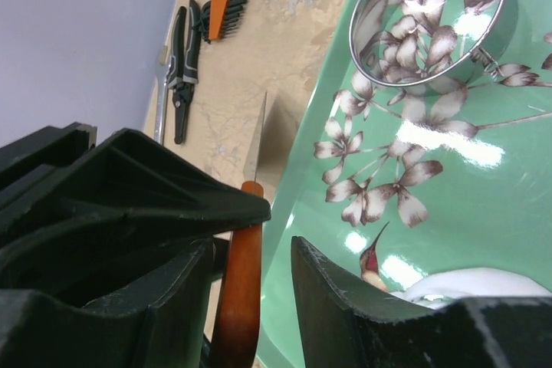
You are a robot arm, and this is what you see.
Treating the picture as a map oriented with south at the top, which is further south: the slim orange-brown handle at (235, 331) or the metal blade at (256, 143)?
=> the metal blade
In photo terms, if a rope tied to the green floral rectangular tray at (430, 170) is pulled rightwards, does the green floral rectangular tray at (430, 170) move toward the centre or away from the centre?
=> away from the centre
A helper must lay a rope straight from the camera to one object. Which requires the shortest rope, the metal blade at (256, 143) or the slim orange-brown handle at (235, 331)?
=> the slim orange-brown handle
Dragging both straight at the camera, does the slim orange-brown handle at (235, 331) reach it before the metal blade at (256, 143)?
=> yes
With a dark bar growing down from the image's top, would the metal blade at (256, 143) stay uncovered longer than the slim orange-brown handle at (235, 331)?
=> no
